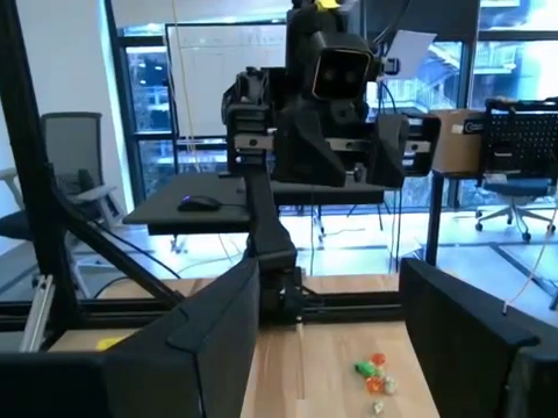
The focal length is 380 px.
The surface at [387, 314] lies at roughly 2 feet from the camera.
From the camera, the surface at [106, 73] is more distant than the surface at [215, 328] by 11 feet.
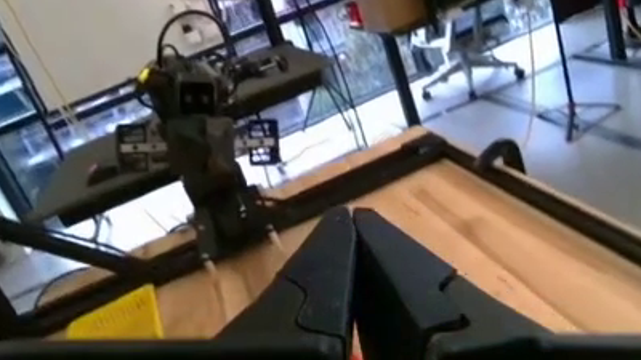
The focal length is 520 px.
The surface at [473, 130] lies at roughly 10 feet from the camera.
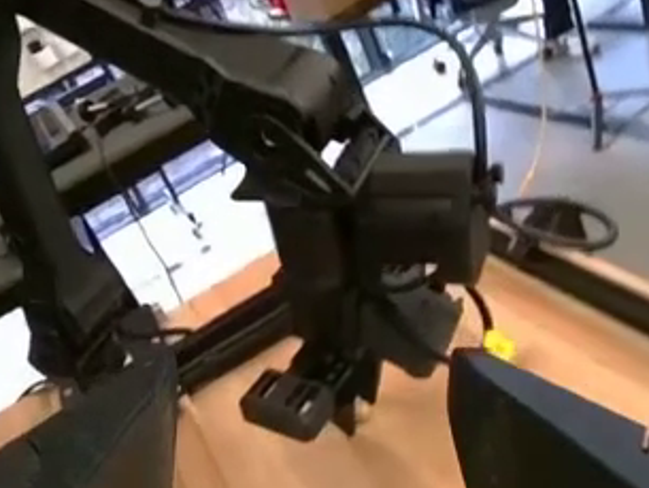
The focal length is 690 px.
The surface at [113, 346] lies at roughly 2 feet from the camera.
